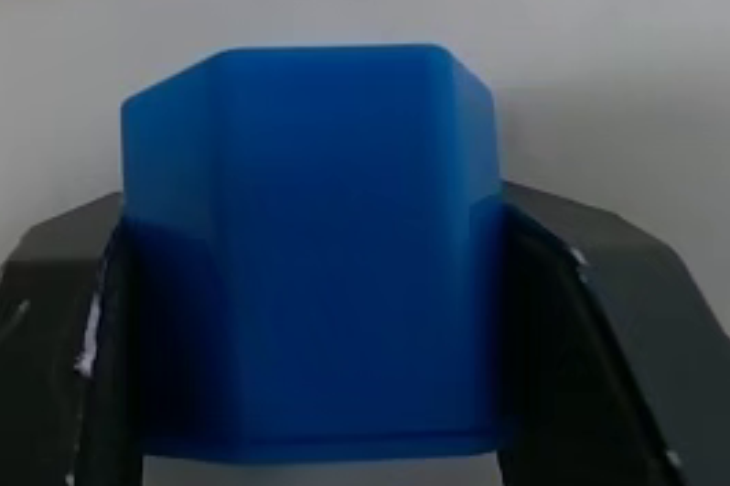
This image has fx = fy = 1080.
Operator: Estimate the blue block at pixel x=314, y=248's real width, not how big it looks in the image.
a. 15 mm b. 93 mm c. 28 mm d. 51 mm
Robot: c
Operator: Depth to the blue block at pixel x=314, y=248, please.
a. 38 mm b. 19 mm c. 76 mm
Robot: c
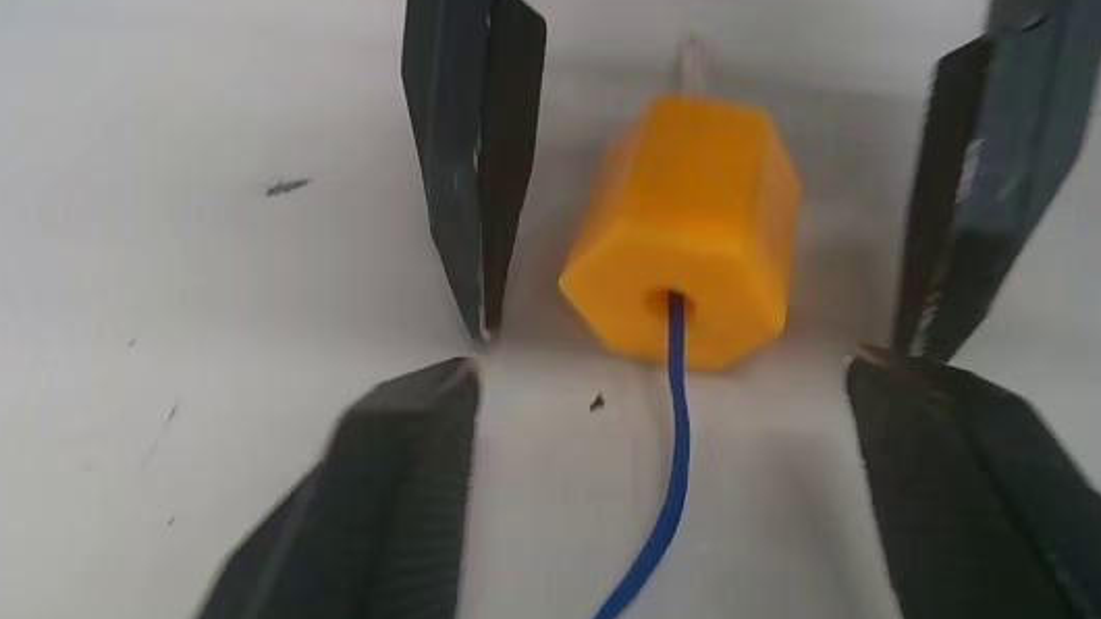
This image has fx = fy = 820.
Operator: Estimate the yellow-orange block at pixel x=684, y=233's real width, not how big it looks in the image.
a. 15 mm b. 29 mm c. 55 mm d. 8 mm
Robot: b
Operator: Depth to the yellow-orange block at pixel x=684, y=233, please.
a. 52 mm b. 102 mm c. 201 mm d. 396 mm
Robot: b
